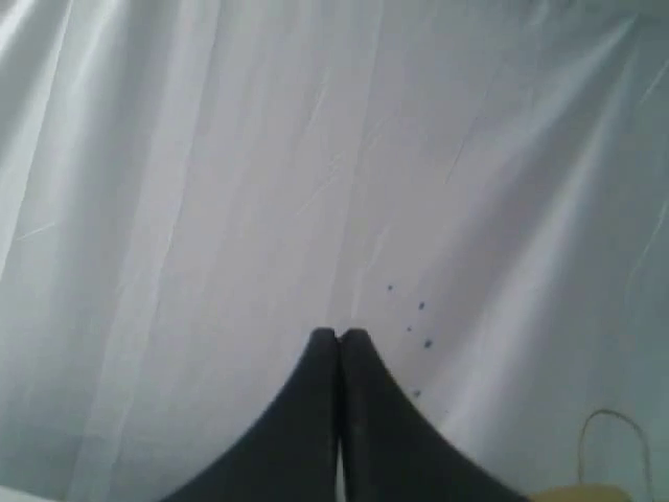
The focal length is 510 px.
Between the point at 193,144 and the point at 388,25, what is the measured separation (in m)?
0.27

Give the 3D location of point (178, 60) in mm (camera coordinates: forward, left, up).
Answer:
(602, 180, 195)

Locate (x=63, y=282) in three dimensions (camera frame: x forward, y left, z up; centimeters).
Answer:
(60.9, 31.6, -6.4)

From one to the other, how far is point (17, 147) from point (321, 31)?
1.286 ft

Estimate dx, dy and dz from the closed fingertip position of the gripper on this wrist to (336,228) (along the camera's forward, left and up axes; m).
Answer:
(0.477, -0.002, 0.031)

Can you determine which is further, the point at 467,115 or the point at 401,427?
the point at 467,115

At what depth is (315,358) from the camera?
0.10 meters

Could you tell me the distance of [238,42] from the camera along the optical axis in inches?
23.46

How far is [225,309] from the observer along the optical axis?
599 mm

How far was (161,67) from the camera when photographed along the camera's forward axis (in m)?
0.61

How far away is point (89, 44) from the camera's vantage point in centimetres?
60.8

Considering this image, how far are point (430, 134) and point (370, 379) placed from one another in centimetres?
53.3

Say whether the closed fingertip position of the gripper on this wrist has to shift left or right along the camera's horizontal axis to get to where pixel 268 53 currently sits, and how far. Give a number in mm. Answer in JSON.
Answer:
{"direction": "left", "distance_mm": 77}

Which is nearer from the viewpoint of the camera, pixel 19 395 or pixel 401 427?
pixel 401 427

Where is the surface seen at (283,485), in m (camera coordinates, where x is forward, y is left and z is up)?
(0.061, 0.006, -0.031)

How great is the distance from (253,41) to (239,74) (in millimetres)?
41

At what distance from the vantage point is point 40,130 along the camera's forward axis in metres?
0.62

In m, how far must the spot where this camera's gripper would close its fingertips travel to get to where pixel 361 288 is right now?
0.47

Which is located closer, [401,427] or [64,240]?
[401,427]

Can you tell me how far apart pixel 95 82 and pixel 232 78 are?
16.1 centimetres

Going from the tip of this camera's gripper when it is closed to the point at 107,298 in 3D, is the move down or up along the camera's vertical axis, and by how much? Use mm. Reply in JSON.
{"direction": "down", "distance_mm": 51}

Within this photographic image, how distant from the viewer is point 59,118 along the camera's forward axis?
24.19 inches

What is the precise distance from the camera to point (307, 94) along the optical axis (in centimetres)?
60.2

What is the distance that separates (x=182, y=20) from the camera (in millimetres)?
595

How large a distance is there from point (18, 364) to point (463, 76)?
2.025ft
